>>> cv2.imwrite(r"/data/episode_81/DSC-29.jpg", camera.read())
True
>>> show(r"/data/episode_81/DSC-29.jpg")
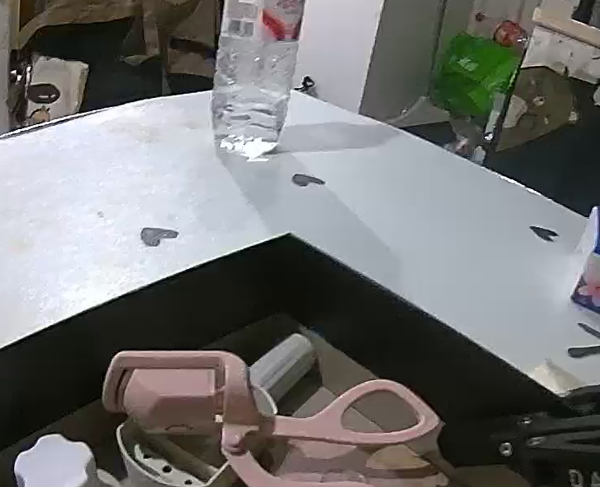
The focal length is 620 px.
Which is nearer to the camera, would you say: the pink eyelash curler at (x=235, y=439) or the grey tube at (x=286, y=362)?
The pink eyelash curler
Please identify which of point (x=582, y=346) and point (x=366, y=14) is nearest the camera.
Point (x=582, y=346)
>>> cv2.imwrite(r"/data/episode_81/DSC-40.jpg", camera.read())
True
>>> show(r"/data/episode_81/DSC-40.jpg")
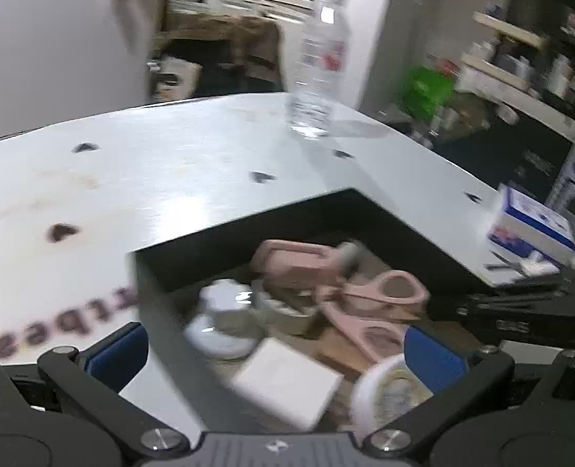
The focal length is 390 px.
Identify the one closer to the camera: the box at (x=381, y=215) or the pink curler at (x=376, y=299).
The pink curler
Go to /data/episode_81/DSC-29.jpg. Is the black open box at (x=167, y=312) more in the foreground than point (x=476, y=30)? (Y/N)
Y
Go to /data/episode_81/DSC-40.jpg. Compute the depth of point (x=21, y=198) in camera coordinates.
32.4 centimeters
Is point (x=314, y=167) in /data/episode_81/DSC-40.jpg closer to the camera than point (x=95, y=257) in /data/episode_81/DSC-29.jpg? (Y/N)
N
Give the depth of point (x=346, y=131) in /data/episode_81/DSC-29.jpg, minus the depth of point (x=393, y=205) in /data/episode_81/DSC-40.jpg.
19.2 centimeters
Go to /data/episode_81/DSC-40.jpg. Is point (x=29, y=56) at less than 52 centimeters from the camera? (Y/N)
N
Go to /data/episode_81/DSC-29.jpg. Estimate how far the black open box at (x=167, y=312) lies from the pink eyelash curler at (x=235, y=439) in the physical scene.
6.5 centimeters
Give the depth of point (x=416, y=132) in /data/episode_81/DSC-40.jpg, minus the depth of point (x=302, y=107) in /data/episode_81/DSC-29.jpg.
116.8 centimeters
